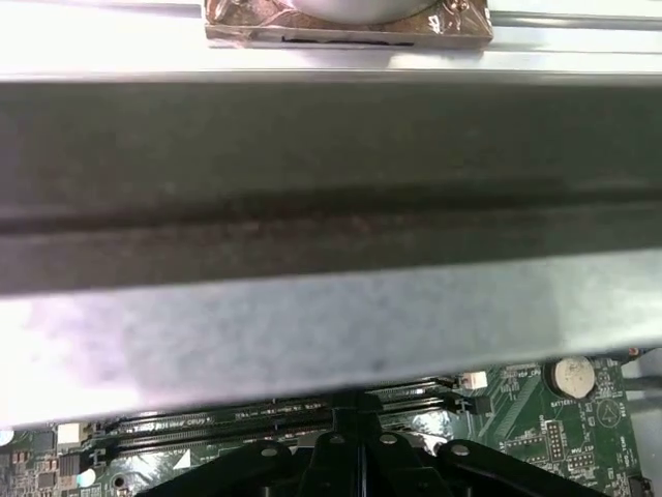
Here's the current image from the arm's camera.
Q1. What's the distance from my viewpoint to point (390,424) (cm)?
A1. 16.2 centimetres

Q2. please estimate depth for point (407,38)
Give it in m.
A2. 0.222 metres

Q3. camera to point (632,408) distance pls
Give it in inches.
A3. 8.2 inches

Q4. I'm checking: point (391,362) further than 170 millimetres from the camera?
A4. No

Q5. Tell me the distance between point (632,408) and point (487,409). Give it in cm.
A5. 10.5 centimetres

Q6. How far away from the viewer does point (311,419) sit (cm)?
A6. 15.9 centimetres

